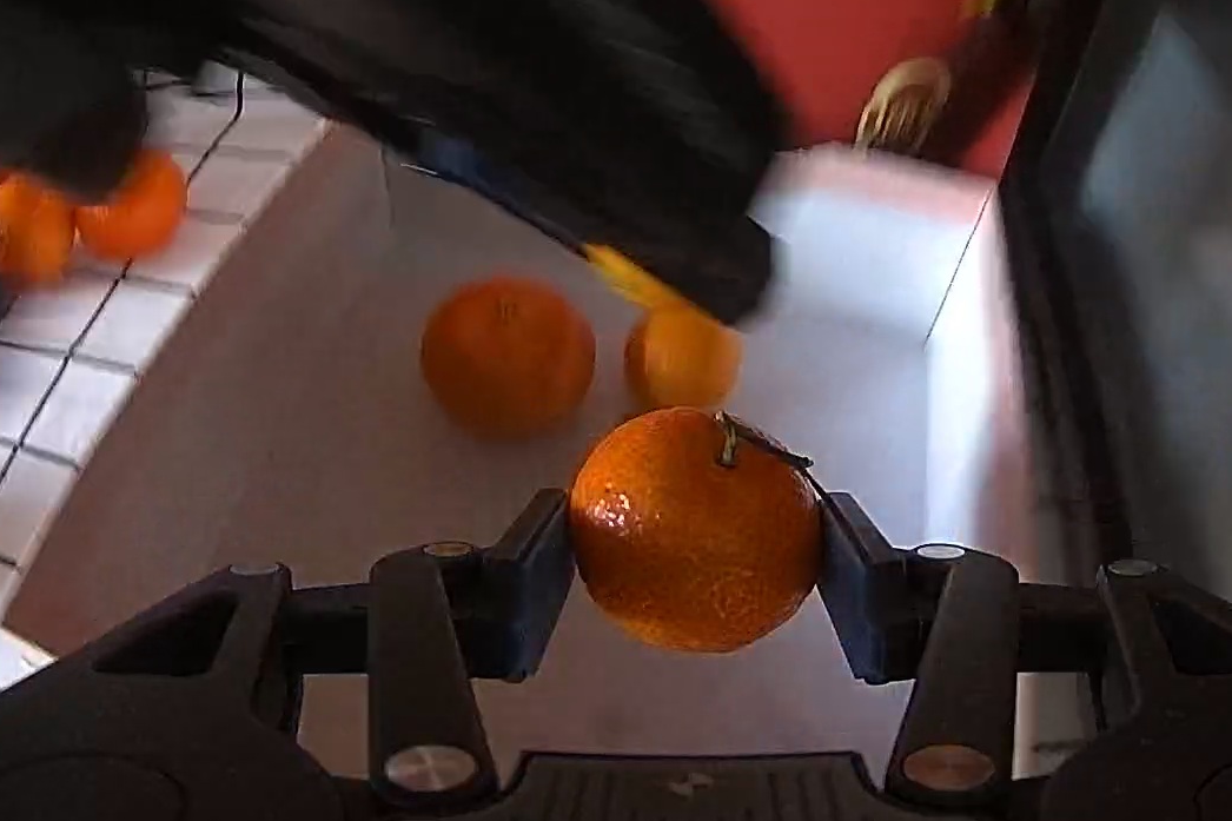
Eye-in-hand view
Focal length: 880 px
Q1. Judging by the image, how wide do you think the mandarin located at (x=696, y=542) is in mm? Return JSON.
A1. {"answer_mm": 37}

